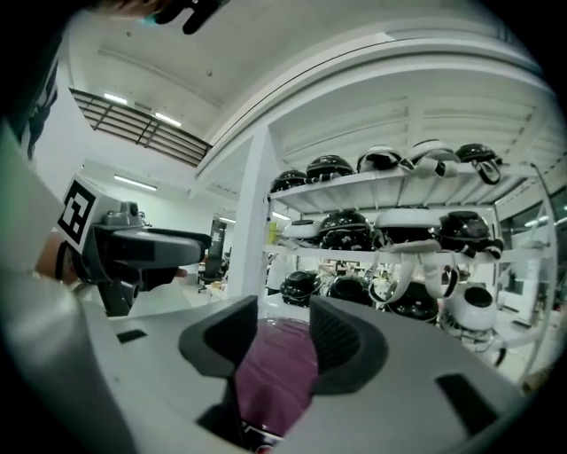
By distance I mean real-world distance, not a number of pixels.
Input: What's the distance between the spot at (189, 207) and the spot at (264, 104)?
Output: roughly 3752 mm
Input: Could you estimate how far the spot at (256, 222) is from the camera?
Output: roughly 1050 mm
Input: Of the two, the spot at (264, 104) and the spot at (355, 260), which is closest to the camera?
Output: the spot at (355, 260)
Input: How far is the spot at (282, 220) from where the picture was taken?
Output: roughly 4123 mm
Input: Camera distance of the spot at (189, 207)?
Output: roughly 3642 mm
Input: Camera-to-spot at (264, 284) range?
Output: roughly 1057 mm
